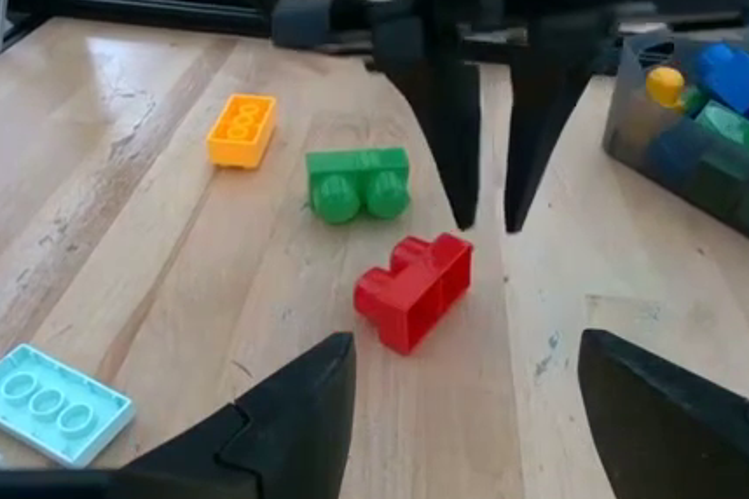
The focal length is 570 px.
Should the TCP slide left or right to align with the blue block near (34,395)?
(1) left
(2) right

(1)

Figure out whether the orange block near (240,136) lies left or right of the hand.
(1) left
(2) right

(1)

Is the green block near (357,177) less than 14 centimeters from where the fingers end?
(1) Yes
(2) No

(2)

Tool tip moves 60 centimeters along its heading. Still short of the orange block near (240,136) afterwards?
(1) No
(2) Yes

(1)

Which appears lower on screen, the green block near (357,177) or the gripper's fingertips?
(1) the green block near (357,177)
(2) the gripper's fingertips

(2)

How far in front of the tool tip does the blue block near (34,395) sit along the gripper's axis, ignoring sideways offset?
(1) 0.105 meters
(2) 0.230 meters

(1)

